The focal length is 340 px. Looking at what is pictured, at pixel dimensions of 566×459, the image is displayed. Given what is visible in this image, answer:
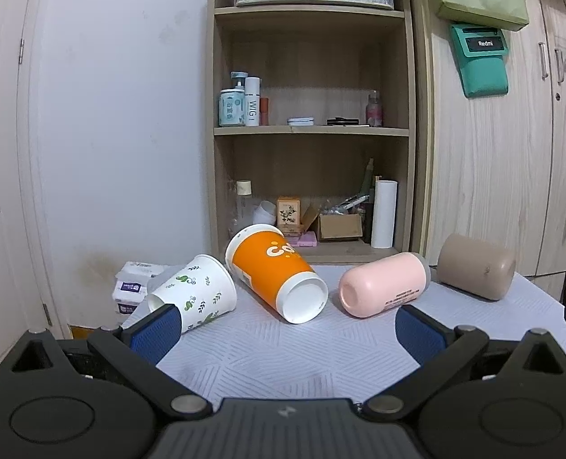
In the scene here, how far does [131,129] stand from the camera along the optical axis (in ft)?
3.513

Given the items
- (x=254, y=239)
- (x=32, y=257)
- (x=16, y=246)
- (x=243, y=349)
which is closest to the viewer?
(x=243, y=349)

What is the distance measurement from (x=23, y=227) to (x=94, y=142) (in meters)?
0.457

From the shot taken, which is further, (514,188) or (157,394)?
(514,188)

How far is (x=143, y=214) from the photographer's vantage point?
1.152 m

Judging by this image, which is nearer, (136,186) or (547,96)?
(547,96)

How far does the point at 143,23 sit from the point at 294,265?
1.110m

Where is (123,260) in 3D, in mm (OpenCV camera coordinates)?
(-624, 120, 1200)

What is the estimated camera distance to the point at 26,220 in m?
1.055

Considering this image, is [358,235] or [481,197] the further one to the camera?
[358,235]

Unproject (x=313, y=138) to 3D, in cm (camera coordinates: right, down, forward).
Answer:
(9.5, -28.1, 100.1)

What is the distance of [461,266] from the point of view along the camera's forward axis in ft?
1.342

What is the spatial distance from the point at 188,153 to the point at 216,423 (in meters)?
1.127

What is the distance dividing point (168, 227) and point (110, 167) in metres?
0.318

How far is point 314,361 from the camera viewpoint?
0.300 metres

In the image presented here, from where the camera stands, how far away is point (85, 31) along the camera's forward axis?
95.5 centimetres

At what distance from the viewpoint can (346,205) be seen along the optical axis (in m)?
0.983

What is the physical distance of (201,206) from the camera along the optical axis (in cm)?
114.0

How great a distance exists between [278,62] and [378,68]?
31.1 cm

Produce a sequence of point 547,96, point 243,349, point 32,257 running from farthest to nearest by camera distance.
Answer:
1. point 32,257
2. point 547,96
3. point 243,349

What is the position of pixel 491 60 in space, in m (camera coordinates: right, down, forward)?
(0.475, -0.385, 0.580)

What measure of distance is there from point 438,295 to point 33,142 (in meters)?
1.443

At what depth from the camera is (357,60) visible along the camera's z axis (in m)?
0.933
